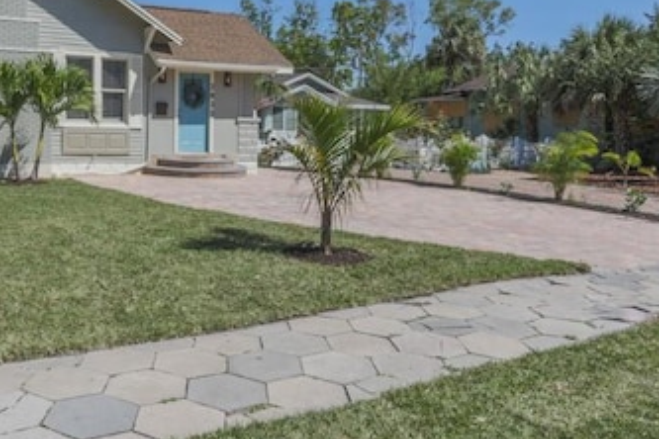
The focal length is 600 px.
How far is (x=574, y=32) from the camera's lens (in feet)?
75.4

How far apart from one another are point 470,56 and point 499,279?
119 ft

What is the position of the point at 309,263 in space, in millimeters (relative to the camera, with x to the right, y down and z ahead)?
(-220, 413, 5965)

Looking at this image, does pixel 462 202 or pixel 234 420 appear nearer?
pixel 234 420

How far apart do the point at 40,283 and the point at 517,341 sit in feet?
11.8

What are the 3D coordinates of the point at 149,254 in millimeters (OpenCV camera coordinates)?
(-1828, 353, 5943)

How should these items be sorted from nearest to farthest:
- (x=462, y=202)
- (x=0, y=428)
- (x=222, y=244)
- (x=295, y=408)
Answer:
(x=0, y=428), (x=295, y=408), (x=222, y=244), (x=462, y=202)

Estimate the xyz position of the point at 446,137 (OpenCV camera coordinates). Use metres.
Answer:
(3.24, -2.42, 17.95)

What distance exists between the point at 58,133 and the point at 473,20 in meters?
35.5

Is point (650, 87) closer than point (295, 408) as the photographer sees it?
No

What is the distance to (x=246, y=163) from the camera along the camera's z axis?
1618 cm

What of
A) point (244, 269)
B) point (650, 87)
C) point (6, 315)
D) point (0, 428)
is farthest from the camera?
point (650, 87)

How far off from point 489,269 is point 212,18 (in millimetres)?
13824

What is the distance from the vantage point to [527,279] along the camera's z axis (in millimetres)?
6141

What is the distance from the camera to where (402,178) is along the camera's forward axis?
56.0 ft

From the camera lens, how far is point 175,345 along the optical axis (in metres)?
3.79

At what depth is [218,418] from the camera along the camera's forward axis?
2.92m

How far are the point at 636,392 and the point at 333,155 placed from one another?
125 inches

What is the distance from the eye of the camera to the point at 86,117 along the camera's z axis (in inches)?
518

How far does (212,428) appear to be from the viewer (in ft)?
9.28

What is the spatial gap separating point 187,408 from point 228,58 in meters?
13.4

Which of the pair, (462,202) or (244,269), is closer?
(244,269)

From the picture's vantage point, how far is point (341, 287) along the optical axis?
17.3ft
